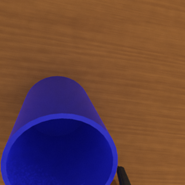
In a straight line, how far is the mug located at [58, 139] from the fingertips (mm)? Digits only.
60
